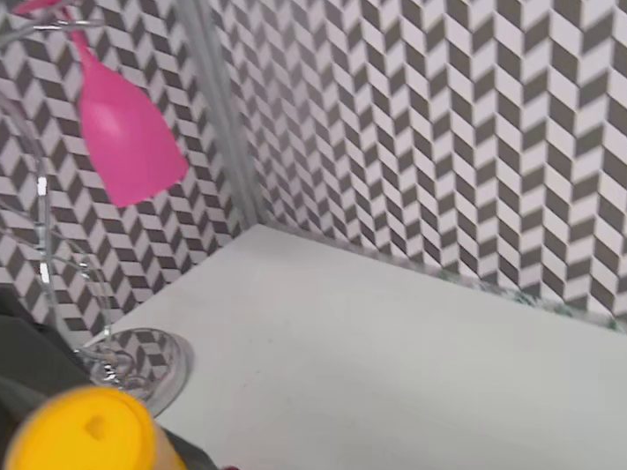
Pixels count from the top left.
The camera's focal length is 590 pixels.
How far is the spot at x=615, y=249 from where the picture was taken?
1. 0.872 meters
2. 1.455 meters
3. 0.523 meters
3
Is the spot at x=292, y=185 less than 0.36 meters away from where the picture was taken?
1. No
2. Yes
1
